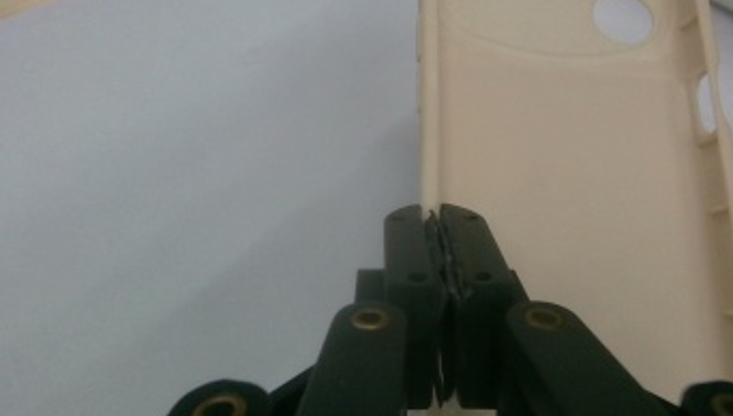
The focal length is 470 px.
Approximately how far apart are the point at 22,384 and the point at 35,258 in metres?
0.040

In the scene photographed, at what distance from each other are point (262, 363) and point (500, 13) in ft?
0.390

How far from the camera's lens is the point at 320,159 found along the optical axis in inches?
7.00

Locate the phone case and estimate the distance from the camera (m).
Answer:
(575,174), 0.105 m

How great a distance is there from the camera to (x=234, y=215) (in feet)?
0.538

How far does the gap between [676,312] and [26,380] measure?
0.169 metres

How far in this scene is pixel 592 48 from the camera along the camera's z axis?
11.6cm

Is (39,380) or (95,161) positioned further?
(95,161)

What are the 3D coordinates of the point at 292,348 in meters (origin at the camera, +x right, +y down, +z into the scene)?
(-0.022, 0.043, 0.142)

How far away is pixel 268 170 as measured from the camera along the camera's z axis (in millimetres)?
174

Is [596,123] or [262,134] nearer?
[596,123]

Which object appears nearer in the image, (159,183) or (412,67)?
(159,183)

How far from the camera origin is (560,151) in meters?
0.106

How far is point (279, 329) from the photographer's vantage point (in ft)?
0.475

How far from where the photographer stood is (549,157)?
10.6 cm

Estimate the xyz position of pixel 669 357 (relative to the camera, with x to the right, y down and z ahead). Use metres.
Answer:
(0.064, 0.031, 0.094)

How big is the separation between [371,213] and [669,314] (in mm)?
97

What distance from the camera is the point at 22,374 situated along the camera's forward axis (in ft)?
0.441
